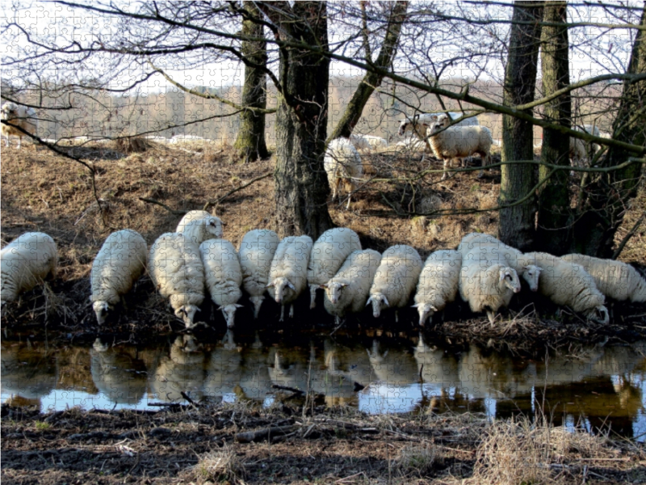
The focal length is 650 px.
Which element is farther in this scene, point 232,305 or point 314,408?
point 232,305

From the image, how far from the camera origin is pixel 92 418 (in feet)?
19.5

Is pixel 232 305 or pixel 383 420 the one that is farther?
pixel 232 305

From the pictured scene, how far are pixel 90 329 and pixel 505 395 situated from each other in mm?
6326

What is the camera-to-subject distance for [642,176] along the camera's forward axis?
9.81 metres

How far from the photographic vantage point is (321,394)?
280 inches

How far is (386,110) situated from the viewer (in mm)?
6664

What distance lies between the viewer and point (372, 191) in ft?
46.7

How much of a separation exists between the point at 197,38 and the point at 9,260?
234 inches

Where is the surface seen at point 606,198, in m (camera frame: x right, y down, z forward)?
(4.74, -0.74, 10.83)

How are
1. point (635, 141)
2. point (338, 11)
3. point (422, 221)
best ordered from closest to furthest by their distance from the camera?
point (338, 11) → point (635, 141) → point (422, 221)

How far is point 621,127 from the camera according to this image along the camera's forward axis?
7129 mm

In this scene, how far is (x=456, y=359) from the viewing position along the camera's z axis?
340 inches

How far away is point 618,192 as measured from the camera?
9570 mm

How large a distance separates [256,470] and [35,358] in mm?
5343

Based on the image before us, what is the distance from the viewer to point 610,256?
38.0 feet

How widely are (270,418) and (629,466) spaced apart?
2961mm

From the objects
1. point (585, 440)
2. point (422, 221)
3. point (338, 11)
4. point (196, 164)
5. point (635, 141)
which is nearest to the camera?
point (585, 440)

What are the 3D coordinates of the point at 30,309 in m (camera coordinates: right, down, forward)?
(-4.73, 1.09, 10.46)

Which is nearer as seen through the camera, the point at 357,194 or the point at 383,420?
the point at 383,420

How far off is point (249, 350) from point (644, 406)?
4958 mm

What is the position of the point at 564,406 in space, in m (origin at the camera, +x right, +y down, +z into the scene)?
(2.53, 1.71, 6.77)

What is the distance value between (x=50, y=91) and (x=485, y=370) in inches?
234
